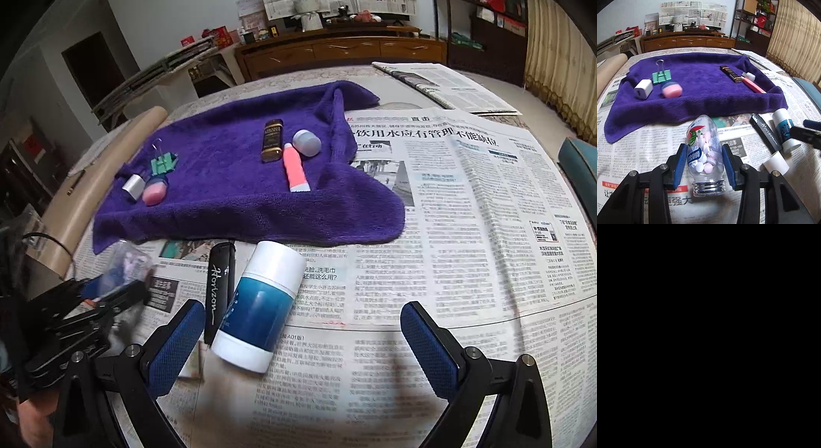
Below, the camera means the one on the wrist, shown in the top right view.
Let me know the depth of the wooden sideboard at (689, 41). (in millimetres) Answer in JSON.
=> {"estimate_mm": 1629}
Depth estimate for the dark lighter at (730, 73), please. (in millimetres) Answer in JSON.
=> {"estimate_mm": 256}
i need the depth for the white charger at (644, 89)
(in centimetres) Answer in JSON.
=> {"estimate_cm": 16.0}
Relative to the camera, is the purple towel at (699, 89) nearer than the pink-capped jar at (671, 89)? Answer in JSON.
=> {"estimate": false}
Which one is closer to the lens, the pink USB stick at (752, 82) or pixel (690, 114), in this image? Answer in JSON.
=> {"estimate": "pixel (690, 114)"}
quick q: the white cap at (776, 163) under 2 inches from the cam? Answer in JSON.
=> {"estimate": false}
